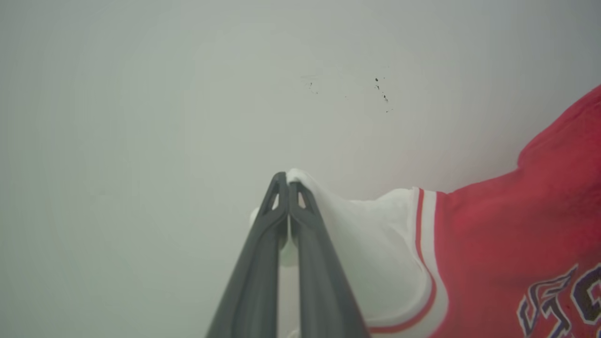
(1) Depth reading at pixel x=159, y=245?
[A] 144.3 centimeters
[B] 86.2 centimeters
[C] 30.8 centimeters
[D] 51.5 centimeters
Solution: [C] 30.8 centimeters
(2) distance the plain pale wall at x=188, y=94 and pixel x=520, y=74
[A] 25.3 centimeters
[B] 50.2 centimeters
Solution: [B] 50.2 centimeters
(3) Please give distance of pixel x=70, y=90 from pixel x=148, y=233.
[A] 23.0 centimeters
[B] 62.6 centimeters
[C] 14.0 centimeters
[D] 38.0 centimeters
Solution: [A] 23.0 centimeters
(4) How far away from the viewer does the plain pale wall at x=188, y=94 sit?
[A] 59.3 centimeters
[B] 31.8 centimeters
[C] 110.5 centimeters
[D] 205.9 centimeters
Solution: [B] 31.8 centimeters
